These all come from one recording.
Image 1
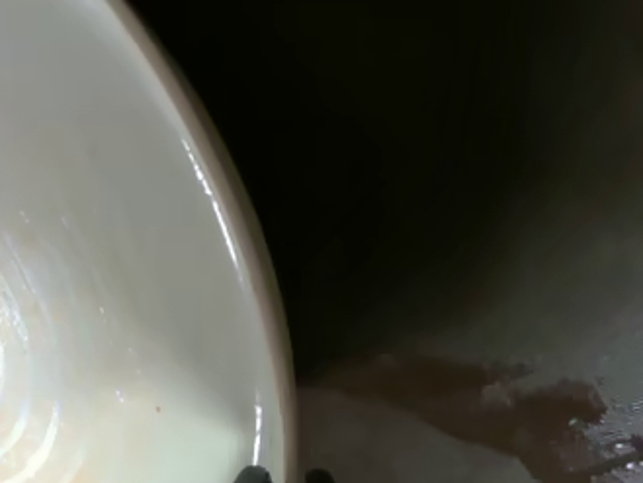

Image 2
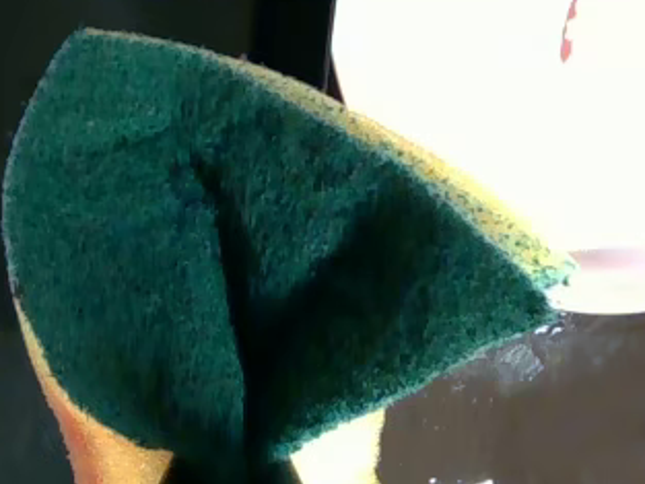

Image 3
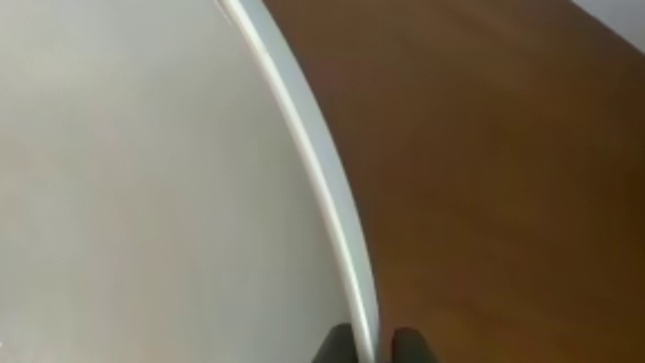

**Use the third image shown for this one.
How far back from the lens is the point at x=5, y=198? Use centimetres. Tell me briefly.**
Roughly 13.7 cm.

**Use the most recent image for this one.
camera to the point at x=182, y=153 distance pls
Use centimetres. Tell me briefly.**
It's about 11.8 cm away.

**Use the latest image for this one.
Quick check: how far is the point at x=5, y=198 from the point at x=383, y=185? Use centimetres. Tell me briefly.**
I'd say 30.9 cm.

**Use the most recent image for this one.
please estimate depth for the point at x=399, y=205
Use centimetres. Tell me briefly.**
Approximately 43.3 cm.

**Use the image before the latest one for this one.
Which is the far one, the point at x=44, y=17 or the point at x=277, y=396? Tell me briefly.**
My answer is the point at x=44, y=17.

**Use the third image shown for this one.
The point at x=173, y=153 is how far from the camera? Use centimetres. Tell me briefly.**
Estimated at 11.9 cm.

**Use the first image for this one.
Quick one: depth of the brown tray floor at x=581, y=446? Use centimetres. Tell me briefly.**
Looks like 10.4 cm.

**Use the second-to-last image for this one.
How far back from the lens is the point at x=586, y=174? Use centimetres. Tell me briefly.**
It's 20.8 cm away.

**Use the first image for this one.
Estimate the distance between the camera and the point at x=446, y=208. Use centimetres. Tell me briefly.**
I'd estimate 10.0 cm.

